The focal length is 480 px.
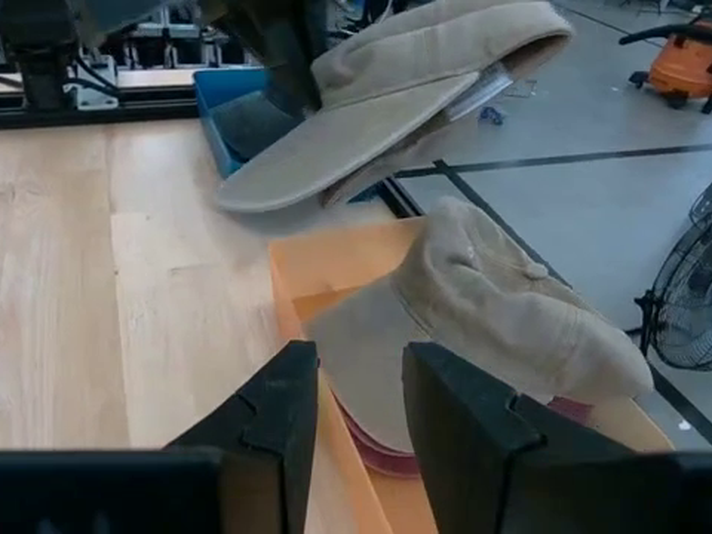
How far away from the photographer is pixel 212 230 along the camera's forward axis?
482 millimetres

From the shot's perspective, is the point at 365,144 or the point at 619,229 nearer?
the point at 365,144

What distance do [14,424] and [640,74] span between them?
14.447 feet

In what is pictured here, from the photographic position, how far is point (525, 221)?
2.184 meters

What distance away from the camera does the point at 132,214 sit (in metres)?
0.482

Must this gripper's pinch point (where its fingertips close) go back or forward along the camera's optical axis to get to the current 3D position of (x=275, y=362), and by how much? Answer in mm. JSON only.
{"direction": "back", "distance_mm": 21}

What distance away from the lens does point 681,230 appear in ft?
7.619

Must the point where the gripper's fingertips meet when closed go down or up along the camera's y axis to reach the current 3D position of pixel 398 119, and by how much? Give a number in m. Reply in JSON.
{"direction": "up", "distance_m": 0.091}

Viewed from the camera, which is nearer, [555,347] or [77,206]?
[555,347]

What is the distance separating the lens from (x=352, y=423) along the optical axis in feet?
0.963

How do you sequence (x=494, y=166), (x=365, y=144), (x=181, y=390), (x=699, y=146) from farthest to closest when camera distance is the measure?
(x=699, y=146)
(x=494, y=166)
(x=181, y=390)
(x=365, y=144)

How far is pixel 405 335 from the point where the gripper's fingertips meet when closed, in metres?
0.203

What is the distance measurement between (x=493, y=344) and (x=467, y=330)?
0.70 inches

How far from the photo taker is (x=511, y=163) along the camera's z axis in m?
2.582

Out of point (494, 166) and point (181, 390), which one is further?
point (494, 166)

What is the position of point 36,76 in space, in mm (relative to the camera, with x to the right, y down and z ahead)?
(-397, -237, 560)

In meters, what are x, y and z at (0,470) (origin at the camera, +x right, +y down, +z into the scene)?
(-0.026, 0.015, 0.033)

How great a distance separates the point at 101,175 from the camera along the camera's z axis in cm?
52.5

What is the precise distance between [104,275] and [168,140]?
258 mm

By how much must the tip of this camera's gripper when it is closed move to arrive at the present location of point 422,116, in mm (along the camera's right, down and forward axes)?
(30, -91, 123)

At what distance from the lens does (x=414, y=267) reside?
0.316 m

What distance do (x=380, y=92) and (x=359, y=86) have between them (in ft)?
0.041

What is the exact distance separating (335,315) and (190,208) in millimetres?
259

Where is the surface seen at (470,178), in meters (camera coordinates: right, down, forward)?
(0.556, -0.432, 2.412)

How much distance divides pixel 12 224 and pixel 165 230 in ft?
0.482

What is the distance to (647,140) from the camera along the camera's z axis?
3.085m

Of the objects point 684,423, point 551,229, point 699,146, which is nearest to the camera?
point 684,423
